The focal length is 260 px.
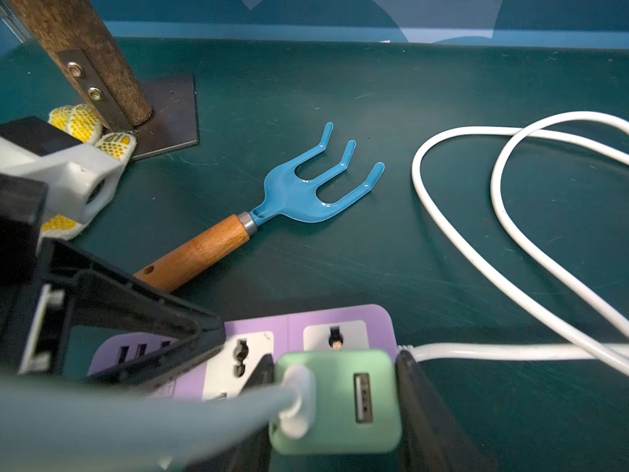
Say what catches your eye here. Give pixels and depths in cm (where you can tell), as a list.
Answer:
- wooden handle (203, 250): 19.3 cm
- white cable plug (297, 403)
- green USB charger (336, 400): 7.8 cm
- blossom tree trunk (86, 61): 24.7 cm

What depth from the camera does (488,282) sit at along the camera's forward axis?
0.178 meters

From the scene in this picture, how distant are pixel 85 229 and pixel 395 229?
26.0 cm

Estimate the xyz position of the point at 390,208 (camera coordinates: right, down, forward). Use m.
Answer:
(0.065, -0.022, 0.218)

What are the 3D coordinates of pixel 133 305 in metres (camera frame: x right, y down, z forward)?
(-0.076, 0.027, 0.118)

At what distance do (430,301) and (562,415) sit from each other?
0.270ft

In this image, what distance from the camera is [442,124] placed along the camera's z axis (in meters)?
0.267

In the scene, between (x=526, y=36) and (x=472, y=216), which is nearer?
(x=472, y=216)

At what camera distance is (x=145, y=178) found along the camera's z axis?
0.857ft

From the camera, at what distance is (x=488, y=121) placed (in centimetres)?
26.3

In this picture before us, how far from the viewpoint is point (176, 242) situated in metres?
0.220

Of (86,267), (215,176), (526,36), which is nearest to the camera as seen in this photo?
(86,267)

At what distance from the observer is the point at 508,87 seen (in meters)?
0.291

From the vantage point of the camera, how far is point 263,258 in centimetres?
20.5

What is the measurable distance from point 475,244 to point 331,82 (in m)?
0.250

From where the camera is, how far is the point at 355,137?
0.879 feet

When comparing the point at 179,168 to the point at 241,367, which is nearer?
the point at 241,367

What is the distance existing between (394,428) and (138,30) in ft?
2.009
